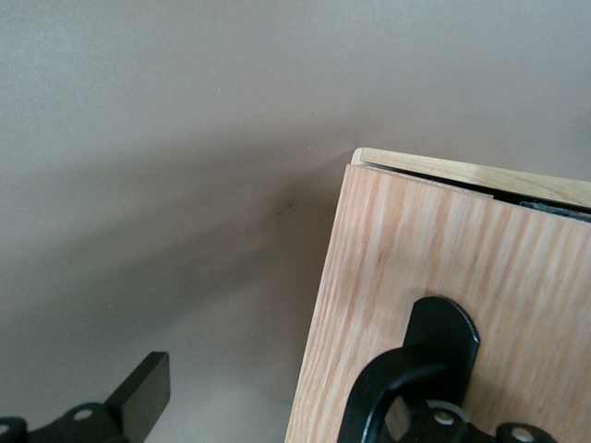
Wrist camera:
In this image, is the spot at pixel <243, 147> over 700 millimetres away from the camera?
no
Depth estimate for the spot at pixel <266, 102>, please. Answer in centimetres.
The depth is 33.3 centimetres.
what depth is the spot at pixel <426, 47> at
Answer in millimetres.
Estimated at 402 millimetres.
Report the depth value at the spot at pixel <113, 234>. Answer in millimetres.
Maybe 301 millimetres.
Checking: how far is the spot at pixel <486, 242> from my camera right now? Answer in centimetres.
It's about 16.2 centimetres away.
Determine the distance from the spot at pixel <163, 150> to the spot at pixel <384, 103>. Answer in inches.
9.5 inches or so.
